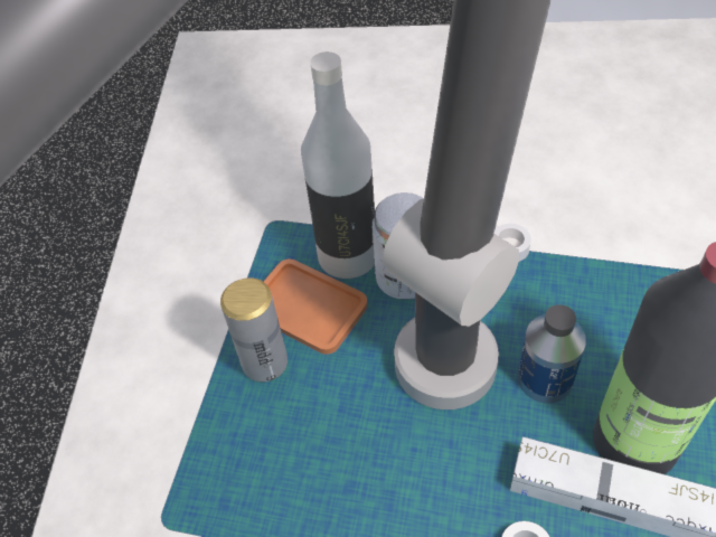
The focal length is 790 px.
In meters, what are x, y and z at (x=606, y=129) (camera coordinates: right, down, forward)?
(0.349, -0.195, 1.115)

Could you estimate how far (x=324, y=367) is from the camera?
2.981ft

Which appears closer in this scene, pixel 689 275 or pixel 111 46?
pixel 111 46

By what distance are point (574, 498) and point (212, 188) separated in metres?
0.619

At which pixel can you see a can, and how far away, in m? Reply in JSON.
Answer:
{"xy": [254, 328], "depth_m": 0.812}

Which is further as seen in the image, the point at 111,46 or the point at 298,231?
the point at 298,231

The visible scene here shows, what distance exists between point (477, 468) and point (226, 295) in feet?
1.031

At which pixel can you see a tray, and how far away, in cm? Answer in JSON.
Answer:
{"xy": [314, 305], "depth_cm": 95.8}

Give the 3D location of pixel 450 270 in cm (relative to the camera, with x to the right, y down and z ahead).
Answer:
(8.1, 0.1, 69.8)

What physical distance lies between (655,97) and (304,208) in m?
0.534

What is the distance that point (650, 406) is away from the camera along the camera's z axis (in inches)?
27.45

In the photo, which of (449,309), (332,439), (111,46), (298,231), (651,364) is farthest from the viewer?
(298,231)

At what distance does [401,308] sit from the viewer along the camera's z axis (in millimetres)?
952

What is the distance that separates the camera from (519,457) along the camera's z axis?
0.788 metres

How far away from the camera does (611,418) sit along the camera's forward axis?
0.767 meters

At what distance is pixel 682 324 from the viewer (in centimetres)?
61.8

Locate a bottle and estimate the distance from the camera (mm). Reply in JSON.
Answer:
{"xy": [552, 355], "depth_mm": 795}

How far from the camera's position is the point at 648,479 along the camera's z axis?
0.766m

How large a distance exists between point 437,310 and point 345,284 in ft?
0.745

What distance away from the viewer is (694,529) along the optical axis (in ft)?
2.432
